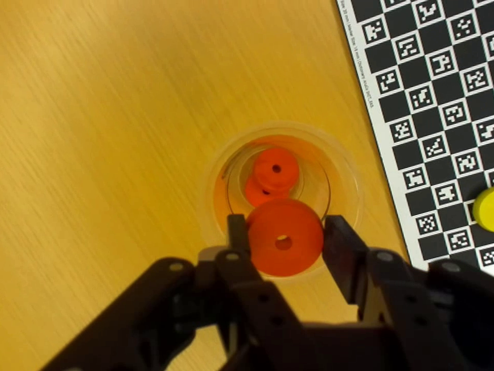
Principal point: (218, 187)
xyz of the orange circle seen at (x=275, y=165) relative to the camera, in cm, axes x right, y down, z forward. (4.5, -1.8, 29.9)
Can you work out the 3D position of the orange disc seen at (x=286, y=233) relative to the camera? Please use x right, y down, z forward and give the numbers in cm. (3.0, 2.0, 16.6)
